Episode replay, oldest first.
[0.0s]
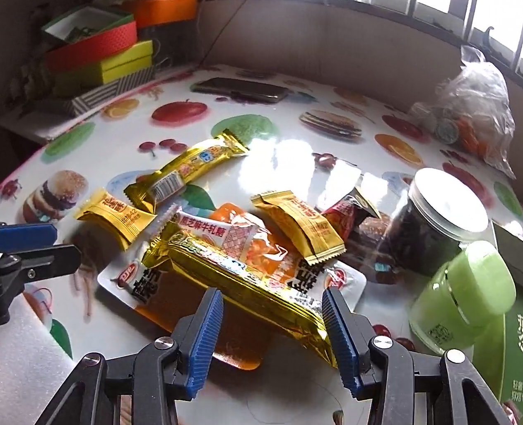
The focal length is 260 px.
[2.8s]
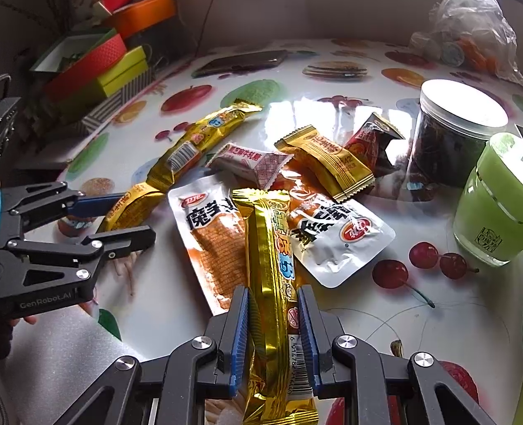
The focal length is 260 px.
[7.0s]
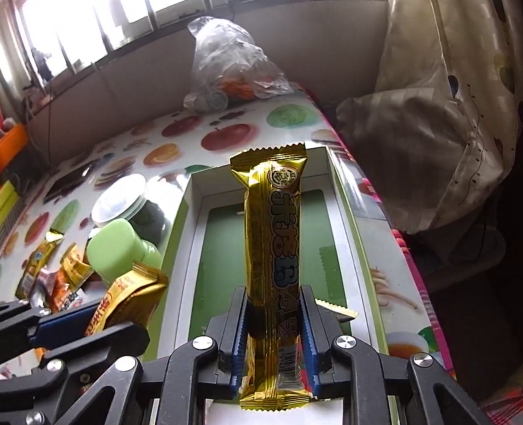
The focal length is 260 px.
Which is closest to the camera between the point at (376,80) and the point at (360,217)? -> the point at (360,217)
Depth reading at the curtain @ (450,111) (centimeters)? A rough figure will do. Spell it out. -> thirty-eight centimetres
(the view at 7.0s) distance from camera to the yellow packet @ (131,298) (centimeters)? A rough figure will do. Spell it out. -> ten centimetres
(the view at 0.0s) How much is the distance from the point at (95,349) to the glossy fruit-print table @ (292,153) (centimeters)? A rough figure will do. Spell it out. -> twenty-six centimetres
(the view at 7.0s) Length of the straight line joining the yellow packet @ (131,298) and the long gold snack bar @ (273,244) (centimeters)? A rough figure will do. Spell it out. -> seven centimetres
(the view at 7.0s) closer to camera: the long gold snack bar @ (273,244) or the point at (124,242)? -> the long gold snack bar @ (273,244)
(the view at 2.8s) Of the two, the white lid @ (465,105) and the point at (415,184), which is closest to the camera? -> the white lid @ (465,105)
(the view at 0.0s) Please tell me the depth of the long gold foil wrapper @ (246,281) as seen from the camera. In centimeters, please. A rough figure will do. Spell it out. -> thirteen centimetres
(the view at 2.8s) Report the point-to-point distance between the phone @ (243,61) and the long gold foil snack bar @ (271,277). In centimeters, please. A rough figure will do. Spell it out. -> forty-one centimetres
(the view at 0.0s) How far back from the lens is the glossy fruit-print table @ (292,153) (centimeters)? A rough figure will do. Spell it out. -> twenty-eight centimetres
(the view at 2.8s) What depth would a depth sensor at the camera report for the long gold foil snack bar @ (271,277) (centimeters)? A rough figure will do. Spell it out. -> eleven centimetres
